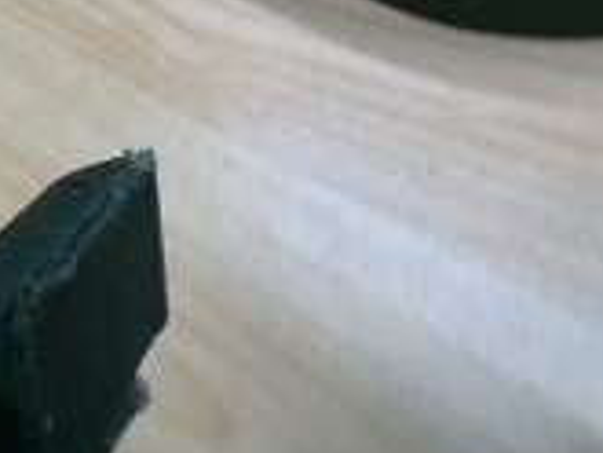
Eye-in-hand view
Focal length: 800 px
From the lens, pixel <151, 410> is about 0.14 m away.
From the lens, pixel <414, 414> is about 0.13 m away.
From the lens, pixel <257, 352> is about 0.14 m away.
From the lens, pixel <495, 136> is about 0.16 m away.
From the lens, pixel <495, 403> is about 0.13 m away.
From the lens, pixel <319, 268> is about 0.15 m away.
